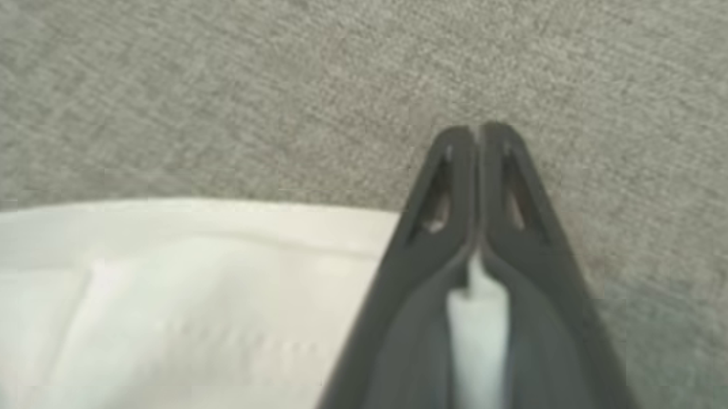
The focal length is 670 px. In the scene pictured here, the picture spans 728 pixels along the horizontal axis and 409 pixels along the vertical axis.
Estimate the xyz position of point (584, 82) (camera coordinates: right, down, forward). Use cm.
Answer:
(3.2, -1.7, 9.3)

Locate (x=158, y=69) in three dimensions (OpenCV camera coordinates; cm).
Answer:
(-3.1, -2.1, 10.5)

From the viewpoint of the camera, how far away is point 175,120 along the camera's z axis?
10.3 cm

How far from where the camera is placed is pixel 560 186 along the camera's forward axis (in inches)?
3.64

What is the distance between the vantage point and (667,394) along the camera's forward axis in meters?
0.09

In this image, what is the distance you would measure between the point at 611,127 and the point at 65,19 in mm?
86

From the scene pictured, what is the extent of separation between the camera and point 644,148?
9.0 cm

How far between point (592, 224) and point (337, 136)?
0.04m

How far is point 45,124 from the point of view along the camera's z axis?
0.10 meters

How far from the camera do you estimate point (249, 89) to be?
10.3 centimetres

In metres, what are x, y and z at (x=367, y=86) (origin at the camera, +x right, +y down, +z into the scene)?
(0.001, -0.018, 0.100)

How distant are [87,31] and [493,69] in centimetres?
6.4

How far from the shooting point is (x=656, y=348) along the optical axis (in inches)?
3.38

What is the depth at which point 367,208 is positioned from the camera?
0.10 meters

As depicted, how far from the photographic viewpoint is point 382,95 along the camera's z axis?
0.10 meters
